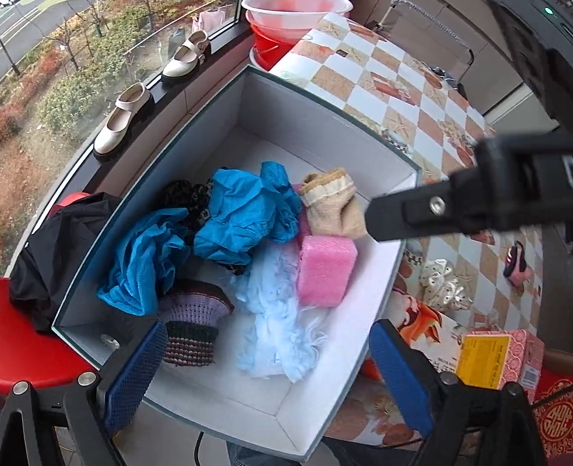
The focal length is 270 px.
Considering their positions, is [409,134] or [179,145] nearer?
[179,145]

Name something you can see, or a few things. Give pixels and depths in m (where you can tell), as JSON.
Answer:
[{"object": "pink foam block", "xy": [324, 272], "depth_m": 0.234}, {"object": "tan sock", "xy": [333, 207], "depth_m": 0.238}, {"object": "white box", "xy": [318, 144], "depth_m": 0.286}, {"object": "red stool", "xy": [9, 340]}]

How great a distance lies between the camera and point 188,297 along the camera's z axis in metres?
0.200

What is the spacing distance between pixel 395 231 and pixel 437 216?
21mm

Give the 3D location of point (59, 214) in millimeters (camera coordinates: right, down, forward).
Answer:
(-400, -41, 347)

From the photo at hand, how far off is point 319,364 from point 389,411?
14.4 cm

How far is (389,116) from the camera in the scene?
398mm

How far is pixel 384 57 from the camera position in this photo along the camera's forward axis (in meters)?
0.454

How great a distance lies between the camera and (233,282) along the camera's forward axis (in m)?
0.231

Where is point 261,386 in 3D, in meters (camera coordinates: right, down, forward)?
(-0.023, 0.150, 0.232)

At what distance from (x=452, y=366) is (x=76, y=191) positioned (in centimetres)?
86.1

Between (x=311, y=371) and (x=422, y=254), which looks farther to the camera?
(x=422, y=254)

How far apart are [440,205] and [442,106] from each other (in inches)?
21.98

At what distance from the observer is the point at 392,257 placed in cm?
21.2

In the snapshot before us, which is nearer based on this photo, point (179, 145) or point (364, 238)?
point (179, 145)

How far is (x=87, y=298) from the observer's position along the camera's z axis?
0.507 feet

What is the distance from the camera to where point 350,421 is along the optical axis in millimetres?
244

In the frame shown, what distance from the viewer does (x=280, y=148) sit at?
31.5cm
